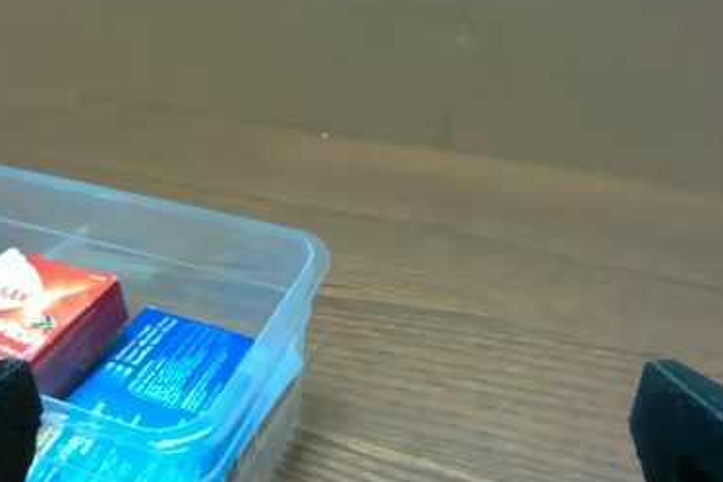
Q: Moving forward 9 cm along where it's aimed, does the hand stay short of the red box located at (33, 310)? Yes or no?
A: Yes.
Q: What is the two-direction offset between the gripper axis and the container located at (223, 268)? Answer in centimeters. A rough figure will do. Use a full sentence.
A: Aligning the claw with the container located at (223, 268) in the gripper's own frame takes 5 cm to the left and 11 cm down.
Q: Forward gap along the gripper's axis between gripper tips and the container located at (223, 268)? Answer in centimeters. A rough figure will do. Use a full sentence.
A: The approach-axis offset between the TCP and the container located at (223, 268) is 20 cm.
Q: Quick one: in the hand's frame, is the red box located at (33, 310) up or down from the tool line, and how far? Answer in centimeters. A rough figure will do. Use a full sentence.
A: The up/down move of the end effector in its own frame that lines it up with the red box located at (33, 310) is 11 cm down.
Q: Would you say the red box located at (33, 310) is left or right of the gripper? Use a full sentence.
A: For alignment with the red box located at (33, 310), the direction of travel is left.
